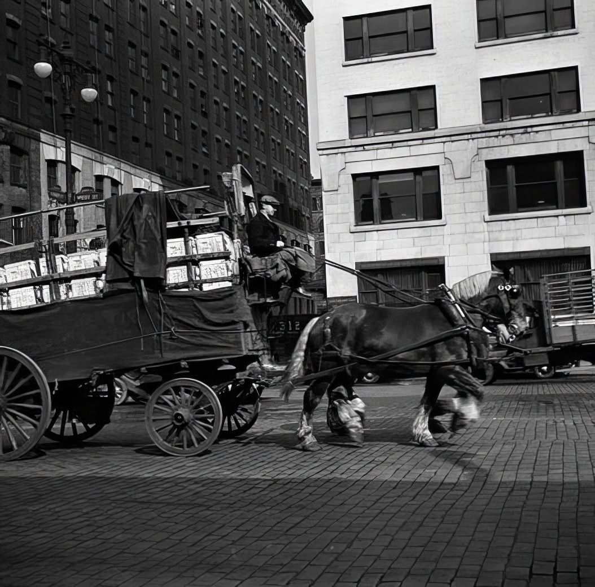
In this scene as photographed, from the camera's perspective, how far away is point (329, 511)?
6484 millimetres

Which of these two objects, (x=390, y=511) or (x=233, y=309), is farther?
(x=233, y=309)

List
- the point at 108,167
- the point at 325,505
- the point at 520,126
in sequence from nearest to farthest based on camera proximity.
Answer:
the point at 325,505
the point at 520,126
the point at 108,167

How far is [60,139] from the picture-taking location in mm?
41625

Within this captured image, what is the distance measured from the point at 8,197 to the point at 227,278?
31.0m

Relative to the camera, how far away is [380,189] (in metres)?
29.7

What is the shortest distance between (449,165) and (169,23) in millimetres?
32747

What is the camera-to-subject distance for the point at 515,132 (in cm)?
2808

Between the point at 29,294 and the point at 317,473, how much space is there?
4591 mm

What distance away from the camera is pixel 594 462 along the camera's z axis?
8070mm

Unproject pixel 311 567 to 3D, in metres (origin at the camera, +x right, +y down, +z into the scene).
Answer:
(0.09, 1.72, 5.00)

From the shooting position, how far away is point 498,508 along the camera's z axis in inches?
249

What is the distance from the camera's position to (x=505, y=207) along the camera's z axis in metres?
28.6

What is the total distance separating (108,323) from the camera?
9.88m

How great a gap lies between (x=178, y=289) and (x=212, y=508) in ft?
12.7

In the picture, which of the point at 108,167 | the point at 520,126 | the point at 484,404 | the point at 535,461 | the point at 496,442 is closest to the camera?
the point at 535,461

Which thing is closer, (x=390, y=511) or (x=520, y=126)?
(x=390, y=511)

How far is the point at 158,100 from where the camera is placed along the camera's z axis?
5288cm

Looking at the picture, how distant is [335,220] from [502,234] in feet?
20.2

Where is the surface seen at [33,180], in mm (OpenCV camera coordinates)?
(-13038, -5592, 39281)

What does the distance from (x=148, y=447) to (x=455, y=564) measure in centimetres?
635

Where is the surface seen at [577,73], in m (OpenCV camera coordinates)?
(9.87, -7.76, 28.05)

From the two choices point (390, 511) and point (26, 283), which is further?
point (26, 283)
